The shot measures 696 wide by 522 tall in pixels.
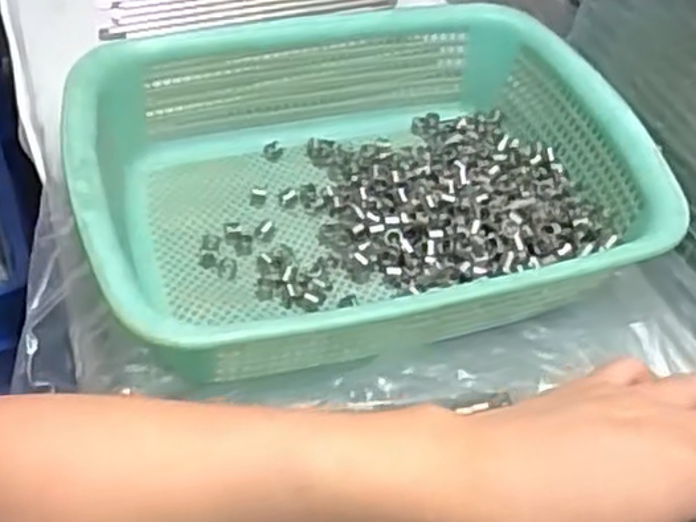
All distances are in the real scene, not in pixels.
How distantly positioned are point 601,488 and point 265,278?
22.5cm

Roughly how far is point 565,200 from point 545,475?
225 millimetres

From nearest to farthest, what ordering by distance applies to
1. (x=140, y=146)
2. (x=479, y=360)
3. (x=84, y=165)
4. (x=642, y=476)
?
(x=642, y=476) → (x=84, y=165) → (x=479, y=360) → (x=140, y=146)

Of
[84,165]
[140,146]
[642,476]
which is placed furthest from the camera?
[140,146]

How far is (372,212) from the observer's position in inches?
19.20

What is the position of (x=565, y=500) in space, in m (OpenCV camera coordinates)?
(0.076, 0.084, 0.297)

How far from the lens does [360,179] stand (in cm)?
50.7

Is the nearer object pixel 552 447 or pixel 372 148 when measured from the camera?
pixel 552 447

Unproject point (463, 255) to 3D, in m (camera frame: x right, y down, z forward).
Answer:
(0.064, -0.003, 0.465)

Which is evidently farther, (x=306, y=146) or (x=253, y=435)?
(x=306, y=146)

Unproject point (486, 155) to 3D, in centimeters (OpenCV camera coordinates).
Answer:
(8.6, -6.6, 52.1)

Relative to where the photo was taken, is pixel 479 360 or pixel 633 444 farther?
pixel 479 360

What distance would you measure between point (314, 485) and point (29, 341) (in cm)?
20.0

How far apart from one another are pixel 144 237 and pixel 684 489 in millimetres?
309

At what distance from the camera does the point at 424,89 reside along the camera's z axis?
1.814 ft

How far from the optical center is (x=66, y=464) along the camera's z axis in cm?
31.0

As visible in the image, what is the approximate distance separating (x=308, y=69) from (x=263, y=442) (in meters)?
0.281

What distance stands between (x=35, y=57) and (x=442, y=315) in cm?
35.1

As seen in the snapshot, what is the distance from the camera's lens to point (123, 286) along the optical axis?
0.364 metres

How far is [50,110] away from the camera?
0.547 meters

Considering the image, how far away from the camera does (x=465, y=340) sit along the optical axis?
44.8cm

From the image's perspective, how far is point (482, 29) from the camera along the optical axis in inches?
20.91

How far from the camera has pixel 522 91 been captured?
541mm
